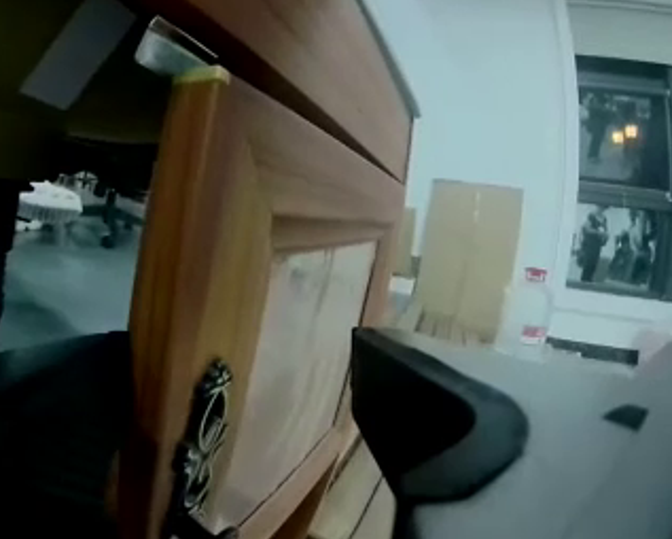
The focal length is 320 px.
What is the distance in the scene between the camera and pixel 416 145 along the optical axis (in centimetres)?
222.1

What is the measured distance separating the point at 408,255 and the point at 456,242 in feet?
1.108

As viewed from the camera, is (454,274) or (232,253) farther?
(454,274)

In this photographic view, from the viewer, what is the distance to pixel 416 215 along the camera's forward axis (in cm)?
228.6

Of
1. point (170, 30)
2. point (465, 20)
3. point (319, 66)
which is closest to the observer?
point (170, 30)

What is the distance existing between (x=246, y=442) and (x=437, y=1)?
290.7 cm

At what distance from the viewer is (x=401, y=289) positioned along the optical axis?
2.325 m

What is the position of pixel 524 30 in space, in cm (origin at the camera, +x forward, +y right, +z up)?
(183.3, 148.7, 154.6)

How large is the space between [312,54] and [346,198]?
0.084 meters

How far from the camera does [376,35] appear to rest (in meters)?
0.165

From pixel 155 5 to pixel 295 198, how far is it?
85 millimetres

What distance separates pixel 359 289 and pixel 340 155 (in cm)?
13.1

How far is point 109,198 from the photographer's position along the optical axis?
4.455ft

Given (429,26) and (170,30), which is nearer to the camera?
(170,30)

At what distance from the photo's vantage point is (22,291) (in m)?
0.599

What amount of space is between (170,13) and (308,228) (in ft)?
0.342

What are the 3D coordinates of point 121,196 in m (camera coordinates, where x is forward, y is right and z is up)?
(1.436, -1.150, 0.348)

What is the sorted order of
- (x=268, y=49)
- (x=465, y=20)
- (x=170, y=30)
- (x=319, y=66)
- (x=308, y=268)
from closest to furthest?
(x=170, y=30) → (x=268, y=49) → (x=319, y=66) → (x=308, y=268) → (x=465, y=20)

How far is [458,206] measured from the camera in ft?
7.144

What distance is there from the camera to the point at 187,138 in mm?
68

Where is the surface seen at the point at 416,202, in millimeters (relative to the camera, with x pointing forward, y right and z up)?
(2276, 577, 448)

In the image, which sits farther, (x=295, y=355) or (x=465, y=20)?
(x=465, y=20)

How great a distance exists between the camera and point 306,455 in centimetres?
26.9
